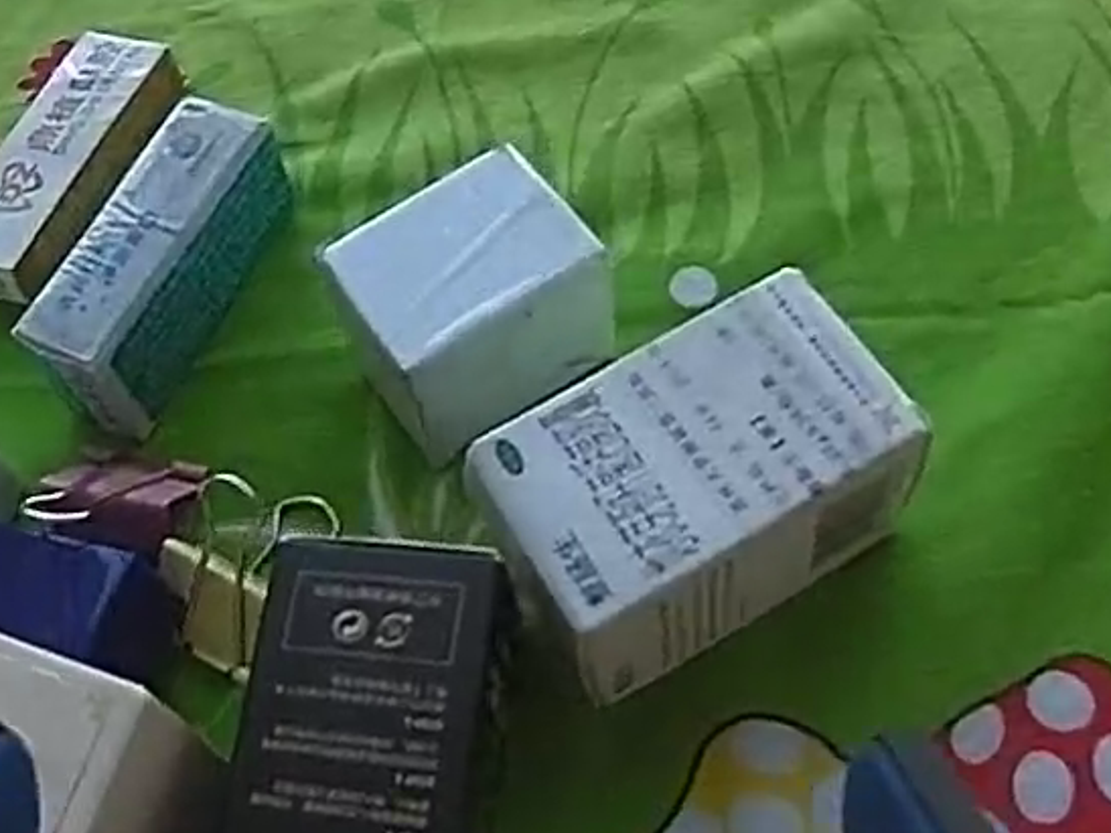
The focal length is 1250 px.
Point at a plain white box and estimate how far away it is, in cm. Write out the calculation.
Position in the image: (475, 294)
Edge pixels: (365, 368), (587, 226)
Size in the image = √((587 − 365)² + (368 − 226)²) = 264 px
Physical size ≈ 4.8 cm
Distance from the camera = focal length × physical size / size in the image = 1250 × 4.8 / 264 = 22.7 cm
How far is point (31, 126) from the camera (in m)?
0.31
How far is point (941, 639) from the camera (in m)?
0.21
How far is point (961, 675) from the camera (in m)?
0.21
